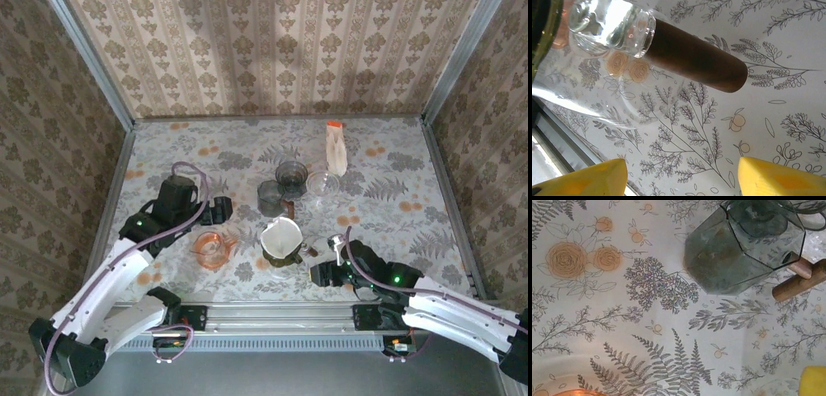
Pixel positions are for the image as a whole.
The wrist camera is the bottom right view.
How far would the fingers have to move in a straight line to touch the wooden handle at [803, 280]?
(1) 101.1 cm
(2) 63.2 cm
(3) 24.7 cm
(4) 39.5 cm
(3) 24.7 cm
